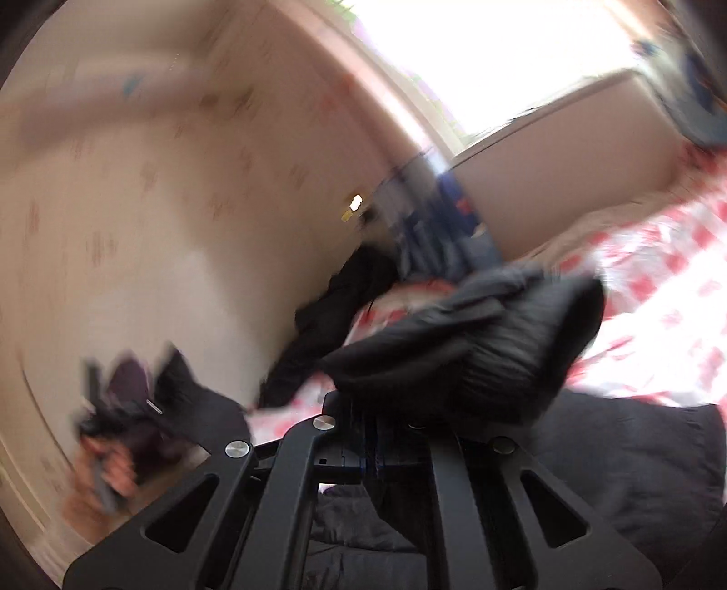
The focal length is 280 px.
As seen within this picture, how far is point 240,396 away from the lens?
0.892m

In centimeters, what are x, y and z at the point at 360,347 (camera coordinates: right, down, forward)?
(-0.1, 1.6, 8.7)

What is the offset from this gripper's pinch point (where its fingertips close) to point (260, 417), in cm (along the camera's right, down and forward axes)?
(-29.1, 30.1, 57.4)

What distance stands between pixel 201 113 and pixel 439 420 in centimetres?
171.8

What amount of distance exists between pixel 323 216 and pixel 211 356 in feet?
2.655

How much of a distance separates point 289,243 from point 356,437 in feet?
4.120

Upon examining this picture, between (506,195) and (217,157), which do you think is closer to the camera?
(506,195)

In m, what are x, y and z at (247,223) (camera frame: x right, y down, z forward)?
(-0.512, -0.324, 1.147)

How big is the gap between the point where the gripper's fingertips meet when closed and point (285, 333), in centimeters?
103.0

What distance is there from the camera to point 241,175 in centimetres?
119.4

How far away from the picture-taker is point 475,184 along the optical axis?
852 mm

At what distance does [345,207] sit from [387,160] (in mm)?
336

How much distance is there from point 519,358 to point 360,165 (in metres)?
1.094

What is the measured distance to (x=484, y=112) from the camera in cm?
79.5

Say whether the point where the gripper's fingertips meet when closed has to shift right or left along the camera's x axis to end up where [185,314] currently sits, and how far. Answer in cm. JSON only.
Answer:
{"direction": "left", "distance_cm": 62.7}

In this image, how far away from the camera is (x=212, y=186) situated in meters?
1.071

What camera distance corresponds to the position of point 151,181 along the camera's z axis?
85.9 centimetres

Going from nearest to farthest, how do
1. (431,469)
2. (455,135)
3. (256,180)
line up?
(431,469) → (455,135) → (256,180)

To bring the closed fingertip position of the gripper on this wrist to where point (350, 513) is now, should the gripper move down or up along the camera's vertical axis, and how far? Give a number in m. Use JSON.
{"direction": "down", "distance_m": 0.294}

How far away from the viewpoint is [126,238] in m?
0.744

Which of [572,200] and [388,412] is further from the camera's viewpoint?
[572,200]

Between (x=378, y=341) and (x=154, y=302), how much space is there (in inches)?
39.24

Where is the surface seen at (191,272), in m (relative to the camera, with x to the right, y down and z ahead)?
(-0.641, -0.090, 0.907)

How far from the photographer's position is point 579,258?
53.8 centimetres

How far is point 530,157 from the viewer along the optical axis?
0.693 m

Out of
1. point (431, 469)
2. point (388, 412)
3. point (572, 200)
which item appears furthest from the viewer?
point (572, 200)
